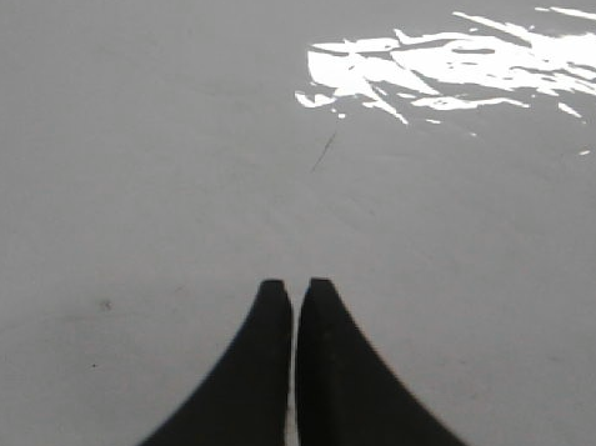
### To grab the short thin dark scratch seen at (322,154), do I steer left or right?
Right, as far as I can tell.

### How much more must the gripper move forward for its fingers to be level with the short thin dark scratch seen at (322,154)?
Looks like 100 mm.

